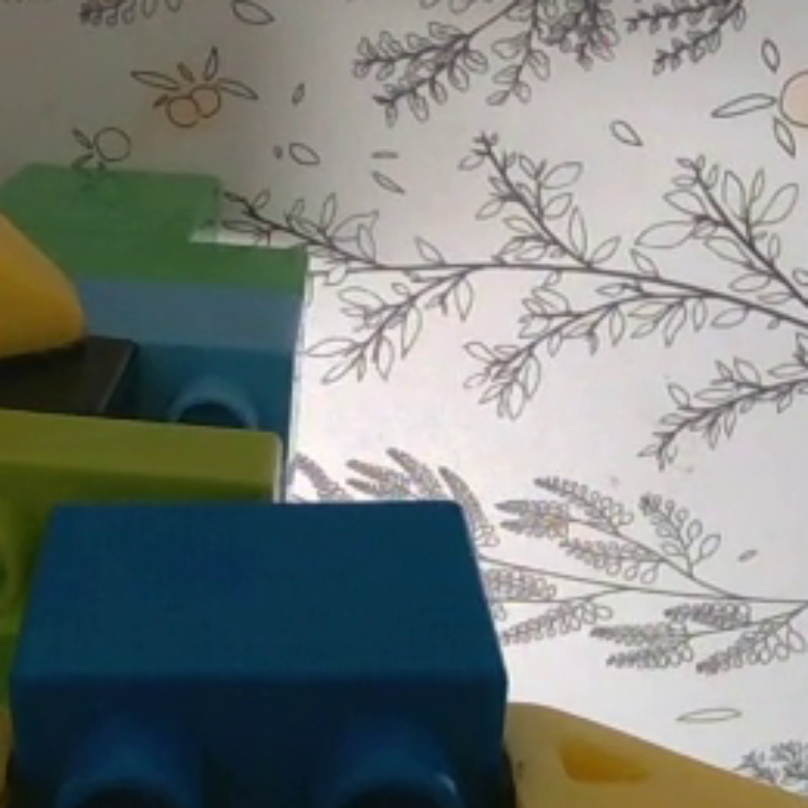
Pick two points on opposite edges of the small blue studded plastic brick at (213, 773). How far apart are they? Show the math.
Physical size ≈ 3.2 cm
Edge pixels: (10, 773), (508, 773)
Size in pixels = 508 − 10 = 498 px
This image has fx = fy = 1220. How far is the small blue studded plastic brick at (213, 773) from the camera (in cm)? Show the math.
Distance = focal length × physical size / size in pixels = 1220 × 3.2 / 498 = 7.8 cm
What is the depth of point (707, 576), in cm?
21.1
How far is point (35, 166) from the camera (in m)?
0.197
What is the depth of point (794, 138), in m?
0.187
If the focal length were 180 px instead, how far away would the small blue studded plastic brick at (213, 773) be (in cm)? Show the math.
Distance = focal length × physical size / size in pixels = 180 × 3.2 / 498 = 1.2 cm
